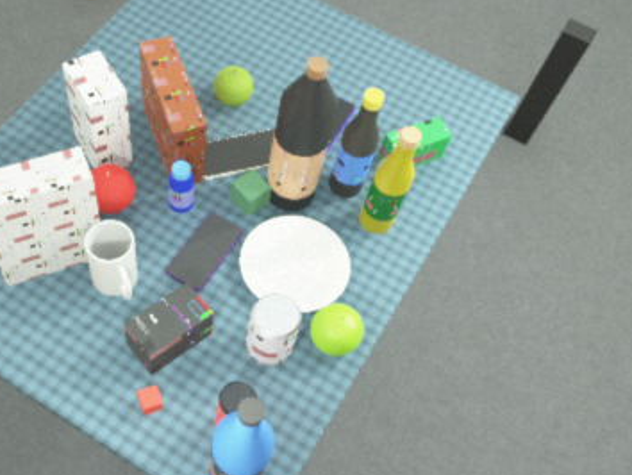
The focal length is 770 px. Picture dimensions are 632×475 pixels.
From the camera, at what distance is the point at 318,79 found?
3.655 feet

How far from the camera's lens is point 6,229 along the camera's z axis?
3.498 feet

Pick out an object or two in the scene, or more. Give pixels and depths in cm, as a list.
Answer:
- box (36, 213): 106.8 cm
- bottle (181, 188): 125.2 cm
- phone (204, 252): 126.8 cm

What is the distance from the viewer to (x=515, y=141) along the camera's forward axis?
2.639 metres

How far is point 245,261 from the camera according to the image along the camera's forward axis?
1.260 m

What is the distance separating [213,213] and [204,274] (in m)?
0.120

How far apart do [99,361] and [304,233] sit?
1.333ft

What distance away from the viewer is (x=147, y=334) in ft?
3.618

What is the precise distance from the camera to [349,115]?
4.825ft

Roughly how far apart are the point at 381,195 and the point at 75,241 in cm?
49.2

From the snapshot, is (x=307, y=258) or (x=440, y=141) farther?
(x=440, y=141)

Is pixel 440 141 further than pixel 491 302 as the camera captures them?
No

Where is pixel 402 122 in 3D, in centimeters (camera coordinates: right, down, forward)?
(16.0, -21.6, 149.2)

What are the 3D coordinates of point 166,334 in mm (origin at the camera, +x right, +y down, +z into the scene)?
(-219, 142, 1108)

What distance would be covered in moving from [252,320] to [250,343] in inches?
2.57

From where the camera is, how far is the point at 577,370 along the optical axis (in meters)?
2.229

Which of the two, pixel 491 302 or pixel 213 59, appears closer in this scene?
pixel 213 59

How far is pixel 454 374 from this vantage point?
2.162 meters
